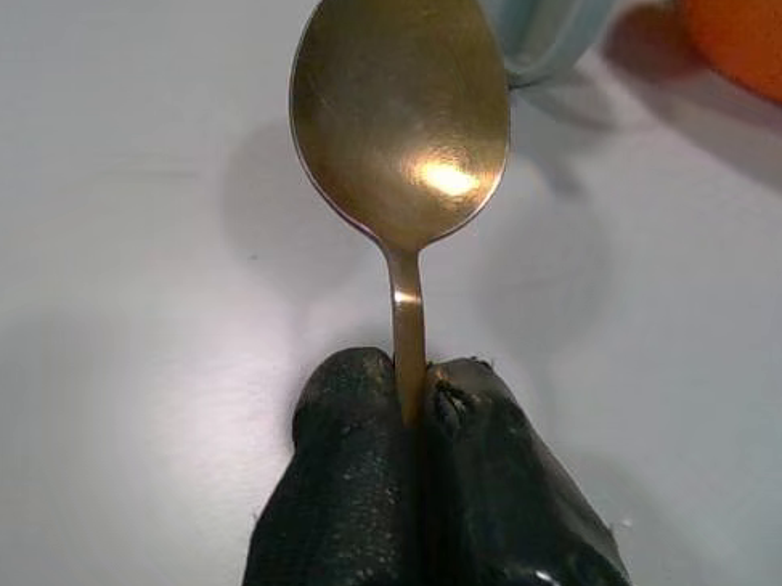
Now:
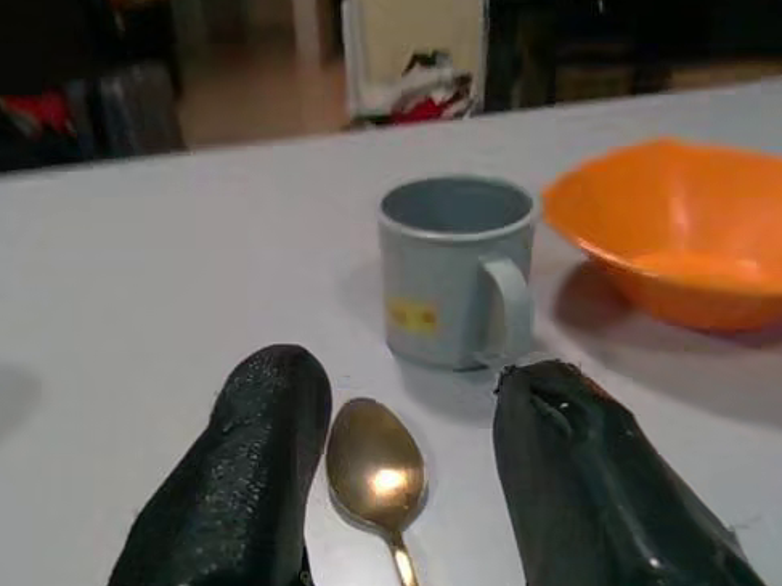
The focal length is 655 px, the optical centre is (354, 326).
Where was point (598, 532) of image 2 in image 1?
on the gripper
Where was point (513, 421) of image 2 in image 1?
on the gripper
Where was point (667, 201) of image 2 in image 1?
out of view
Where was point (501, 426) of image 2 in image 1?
on the gripper
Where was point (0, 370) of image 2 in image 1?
out of view
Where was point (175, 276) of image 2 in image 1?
out of view
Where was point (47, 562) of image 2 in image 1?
out of view
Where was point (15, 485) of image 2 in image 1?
out of view
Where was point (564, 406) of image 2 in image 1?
on the gripper
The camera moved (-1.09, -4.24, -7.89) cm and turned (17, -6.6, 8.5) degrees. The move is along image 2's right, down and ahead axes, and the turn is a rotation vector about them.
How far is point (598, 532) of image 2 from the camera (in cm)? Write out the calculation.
Match in image 1: it moves with the camera, so can't triangulate
Estimated depth: about 6.4 cm
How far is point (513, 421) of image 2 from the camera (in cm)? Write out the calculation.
Match in image 1: it moves with the camera, so can't triangulate
Estimated depth: about 8.9 cm
